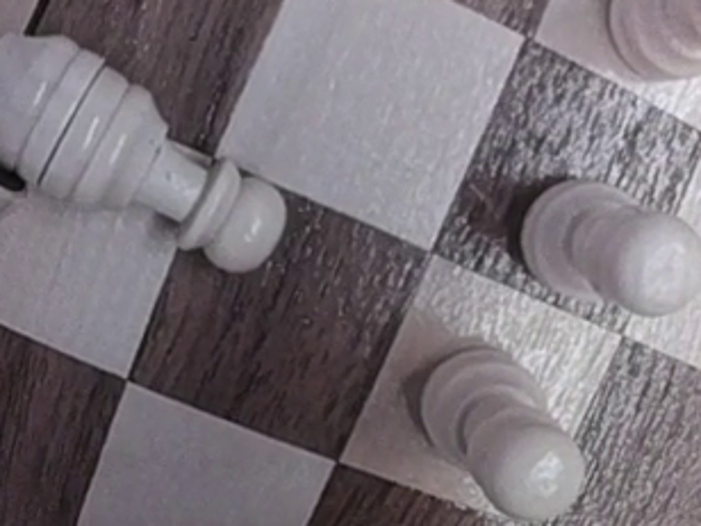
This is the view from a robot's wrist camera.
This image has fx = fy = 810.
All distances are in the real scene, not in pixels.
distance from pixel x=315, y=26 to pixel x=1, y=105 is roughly 39 mm
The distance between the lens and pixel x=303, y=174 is 100 mm.
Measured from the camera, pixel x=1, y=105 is 80 mm away.
